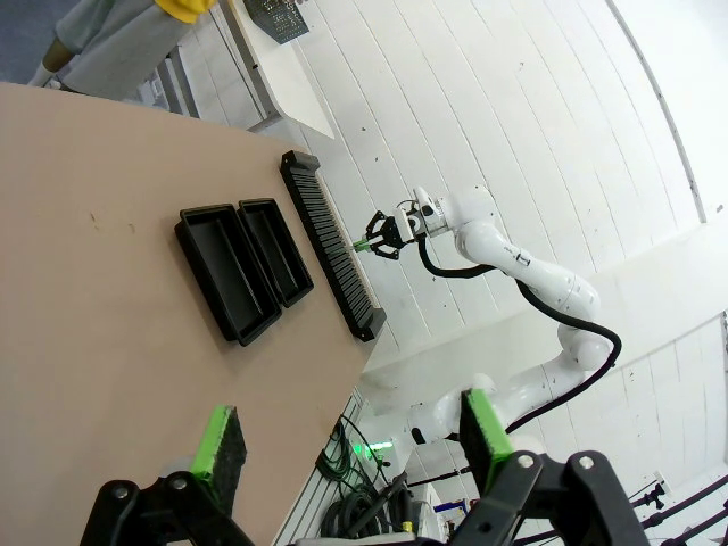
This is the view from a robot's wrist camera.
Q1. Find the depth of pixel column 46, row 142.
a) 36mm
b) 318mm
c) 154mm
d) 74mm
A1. b) 318mm

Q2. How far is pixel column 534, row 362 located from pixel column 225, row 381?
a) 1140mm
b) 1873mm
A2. b) 1873mm

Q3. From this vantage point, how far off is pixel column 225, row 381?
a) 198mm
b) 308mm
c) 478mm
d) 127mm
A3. c) 478mm

